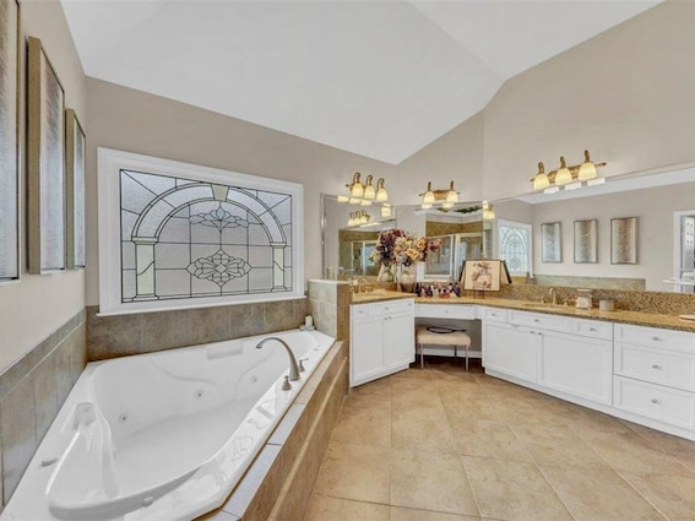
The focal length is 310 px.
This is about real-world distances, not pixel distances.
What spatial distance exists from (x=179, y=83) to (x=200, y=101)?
181mm

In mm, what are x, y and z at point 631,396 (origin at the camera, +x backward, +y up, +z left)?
(-2364, -1051, -2197)

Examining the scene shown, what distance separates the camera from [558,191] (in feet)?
10.3

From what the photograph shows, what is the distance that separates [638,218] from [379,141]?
2.59 meters

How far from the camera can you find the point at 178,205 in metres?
2.50

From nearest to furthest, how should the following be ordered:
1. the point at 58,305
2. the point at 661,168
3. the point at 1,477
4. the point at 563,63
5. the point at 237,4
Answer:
the point at 1,477 < the point at 58,305 < the point at 237,4 < the point at 661,168 < the point at 563,63

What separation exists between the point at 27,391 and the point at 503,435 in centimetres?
268

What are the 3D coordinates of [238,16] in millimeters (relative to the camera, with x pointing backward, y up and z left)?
(-2076, 1649, 737)

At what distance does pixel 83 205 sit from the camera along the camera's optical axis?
6.59 feet

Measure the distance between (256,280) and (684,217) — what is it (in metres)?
3.64

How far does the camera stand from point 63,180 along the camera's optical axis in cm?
152

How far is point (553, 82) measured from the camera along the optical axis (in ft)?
10.3

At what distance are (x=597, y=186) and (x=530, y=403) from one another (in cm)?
212

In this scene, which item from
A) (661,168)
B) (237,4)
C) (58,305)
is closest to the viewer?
(58,305)

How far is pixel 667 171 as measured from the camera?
99.8 inches

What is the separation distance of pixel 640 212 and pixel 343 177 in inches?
111

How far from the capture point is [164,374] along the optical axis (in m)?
2.19

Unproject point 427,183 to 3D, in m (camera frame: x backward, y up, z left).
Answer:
(-3.97, 1.00, -1.03)

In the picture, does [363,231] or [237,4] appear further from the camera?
[363,231]

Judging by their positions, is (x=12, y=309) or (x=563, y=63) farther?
(x=563, y=63)

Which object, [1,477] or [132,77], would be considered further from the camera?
[132,77]

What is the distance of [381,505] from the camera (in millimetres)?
1614

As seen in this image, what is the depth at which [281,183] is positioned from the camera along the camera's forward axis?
9.83 ft
